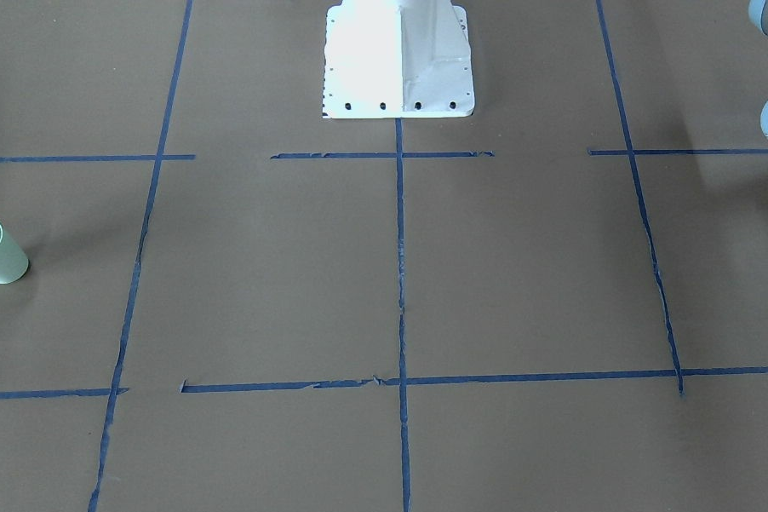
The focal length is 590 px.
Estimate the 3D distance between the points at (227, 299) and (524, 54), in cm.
70.2
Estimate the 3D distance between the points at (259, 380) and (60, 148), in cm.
53.9
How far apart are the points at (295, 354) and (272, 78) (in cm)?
52.9
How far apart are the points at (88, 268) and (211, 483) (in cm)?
38.7
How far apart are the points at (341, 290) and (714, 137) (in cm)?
71.0
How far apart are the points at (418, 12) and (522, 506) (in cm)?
75.5
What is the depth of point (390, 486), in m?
0.777
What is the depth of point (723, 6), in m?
1.186
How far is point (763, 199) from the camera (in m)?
0.993
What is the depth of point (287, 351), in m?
0.845
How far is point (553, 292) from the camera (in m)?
0.906
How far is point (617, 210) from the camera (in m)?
0.970
